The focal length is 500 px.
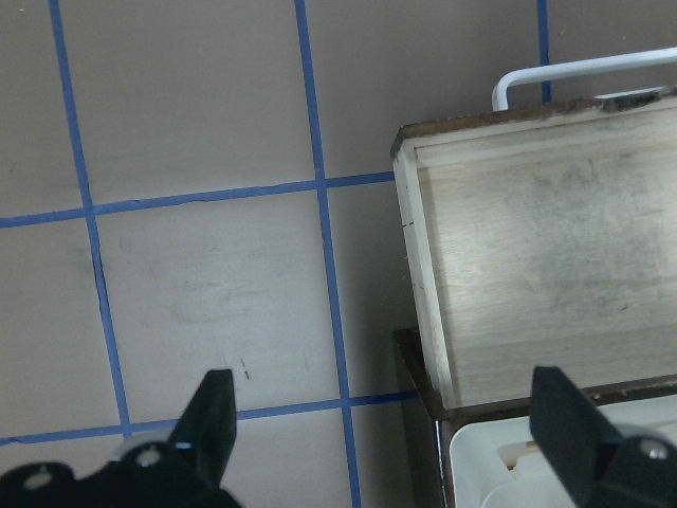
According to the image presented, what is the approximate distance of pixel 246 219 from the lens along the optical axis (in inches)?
20.30

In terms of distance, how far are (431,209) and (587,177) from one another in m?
0.13

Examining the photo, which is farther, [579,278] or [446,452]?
[579,278]

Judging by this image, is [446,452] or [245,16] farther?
[245,16]

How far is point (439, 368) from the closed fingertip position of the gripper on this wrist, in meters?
0.22

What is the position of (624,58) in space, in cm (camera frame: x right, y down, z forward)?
(21.0, -14.6, 37.2)

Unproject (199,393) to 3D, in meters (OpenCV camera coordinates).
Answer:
(-0.038, 0.036, 0.127)

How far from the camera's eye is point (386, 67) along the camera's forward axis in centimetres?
50.3

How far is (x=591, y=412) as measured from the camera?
0.377 feet

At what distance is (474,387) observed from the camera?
39.8 cm

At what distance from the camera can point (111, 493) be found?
0.09 meters

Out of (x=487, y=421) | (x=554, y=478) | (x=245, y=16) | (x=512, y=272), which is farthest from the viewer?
(x=245, y=16)

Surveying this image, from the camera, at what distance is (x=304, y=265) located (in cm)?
52.2

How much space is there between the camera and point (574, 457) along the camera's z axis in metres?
0.12

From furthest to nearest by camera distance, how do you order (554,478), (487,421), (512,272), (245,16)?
(245,16)
(512,272)
(487,421)
(554,478)

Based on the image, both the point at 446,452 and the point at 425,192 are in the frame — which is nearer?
the point at 446,452

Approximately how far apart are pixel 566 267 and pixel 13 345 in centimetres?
55.4

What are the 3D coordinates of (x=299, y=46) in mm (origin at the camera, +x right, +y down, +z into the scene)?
(-48, -208, 499)

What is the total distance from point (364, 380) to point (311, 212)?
190 mm

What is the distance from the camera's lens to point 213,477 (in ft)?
0.40

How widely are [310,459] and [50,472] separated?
488 millimetres

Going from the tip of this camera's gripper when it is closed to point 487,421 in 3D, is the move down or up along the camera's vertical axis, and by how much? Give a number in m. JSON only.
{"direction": "down", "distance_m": 0.070}

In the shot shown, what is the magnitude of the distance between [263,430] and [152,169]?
301 mm

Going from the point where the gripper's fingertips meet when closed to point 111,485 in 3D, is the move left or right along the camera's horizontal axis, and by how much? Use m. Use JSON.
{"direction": "left", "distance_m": 0.056}

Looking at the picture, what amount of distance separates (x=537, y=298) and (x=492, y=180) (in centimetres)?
10.4

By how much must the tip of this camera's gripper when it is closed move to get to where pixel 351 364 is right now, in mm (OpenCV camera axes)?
(-6, 82, 375)

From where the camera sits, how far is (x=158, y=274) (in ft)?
1.70
